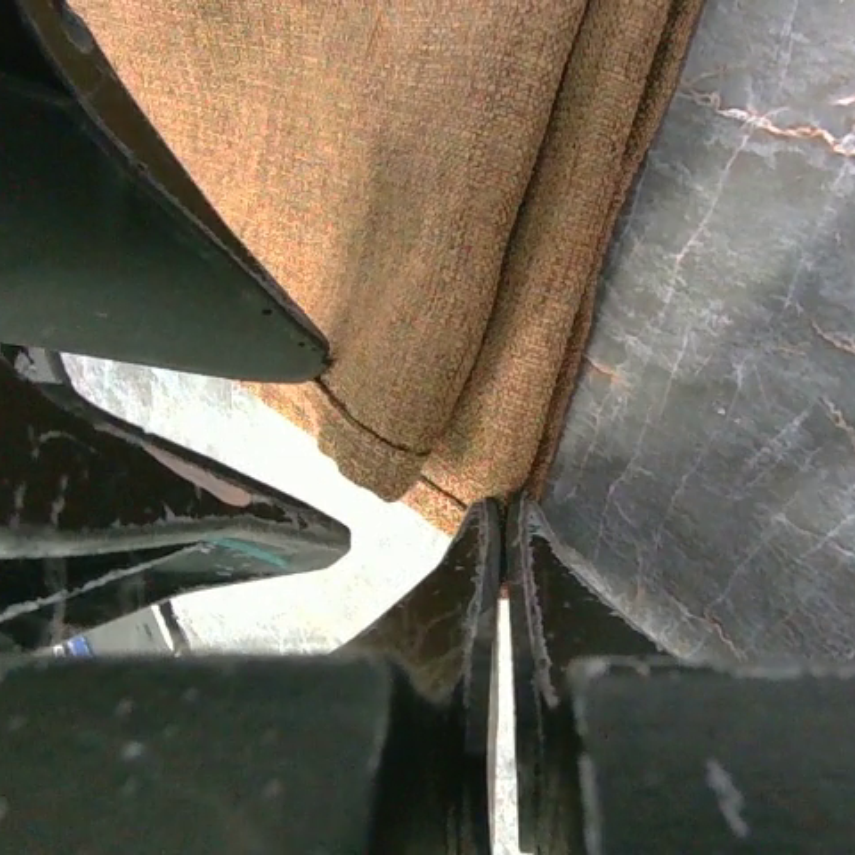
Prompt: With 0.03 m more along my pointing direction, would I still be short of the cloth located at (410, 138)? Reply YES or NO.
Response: YES.

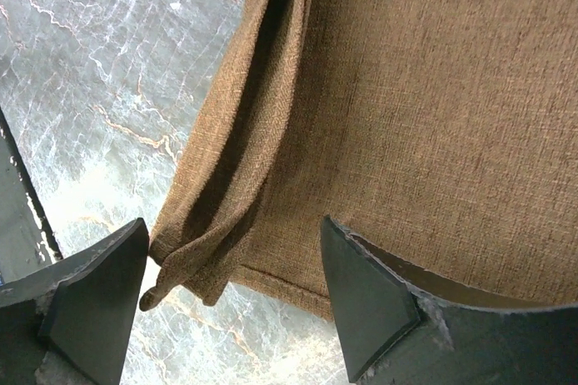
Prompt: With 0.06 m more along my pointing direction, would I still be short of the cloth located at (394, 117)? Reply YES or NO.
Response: NO.

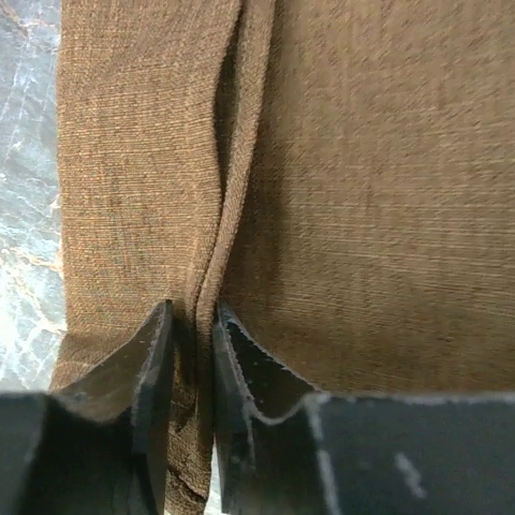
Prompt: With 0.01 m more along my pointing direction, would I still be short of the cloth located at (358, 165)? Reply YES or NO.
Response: YES.

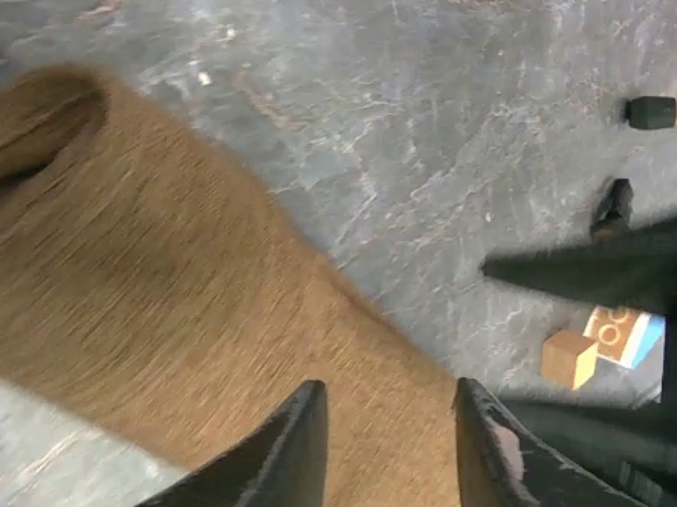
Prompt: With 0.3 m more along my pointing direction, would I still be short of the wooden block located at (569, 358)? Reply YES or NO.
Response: NO.

